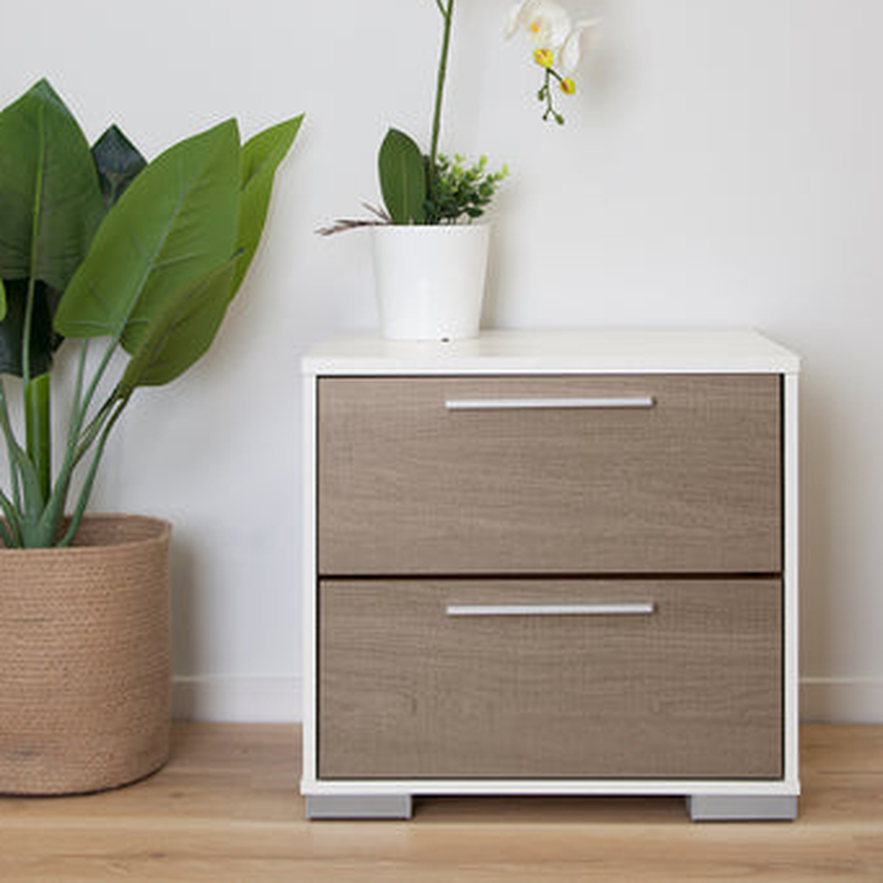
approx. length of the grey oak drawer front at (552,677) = 0.4 m
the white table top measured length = 0.5 m
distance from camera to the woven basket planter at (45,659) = 2.2 m
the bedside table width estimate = 0.5 m
